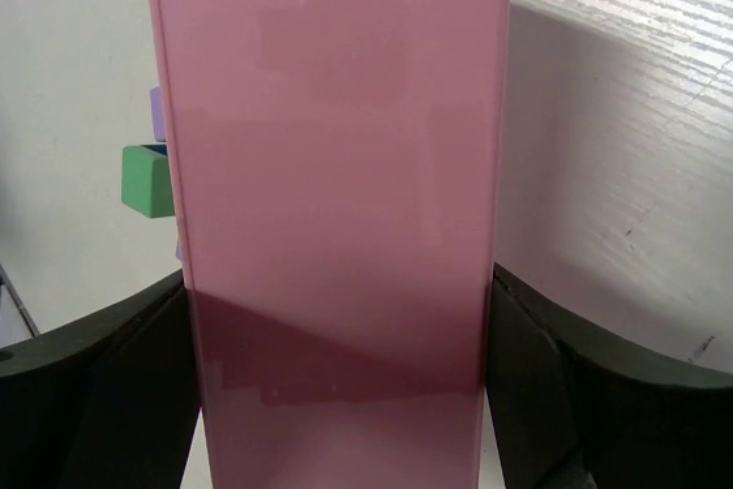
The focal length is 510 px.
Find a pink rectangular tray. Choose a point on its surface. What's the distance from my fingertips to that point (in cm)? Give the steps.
Where the fingertips would meet: pixel (350, 269), depth ≈ 14.9 cm
Pink rectangular tray: pixel (329, 22), depth ≈ 9.8 cm
Forward = object depth - fingertip depth = 9.8 - 14.9 = -5.1 cm
Right of the fingertips ≈ -0.2 cm
Down from the fingertips ≈ -5.3 cm
Straight-line distance = √(forward² + right² + down²) = √((-5.1)² + (-0.2)² + (-5.3)²) = 7.4 cm
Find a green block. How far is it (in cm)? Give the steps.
Position in the image: (146, 177)
Edges: (148, 148), (148, 215)
Size in the image = 215 - 148 = 67 px
Physical size ≈ 3.2 cm
Depth = focal length × physical size / size in the image = 510 × 3.2 / 67 = 24.4 cm
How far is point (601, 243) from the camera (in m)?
0.171
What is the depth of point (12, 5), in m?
0.479
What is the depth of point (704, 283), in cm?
15.4
